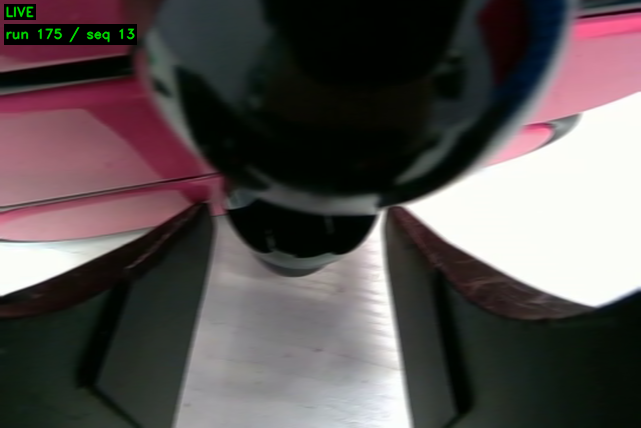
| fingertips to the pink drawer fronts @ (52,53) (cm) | 9.8 |
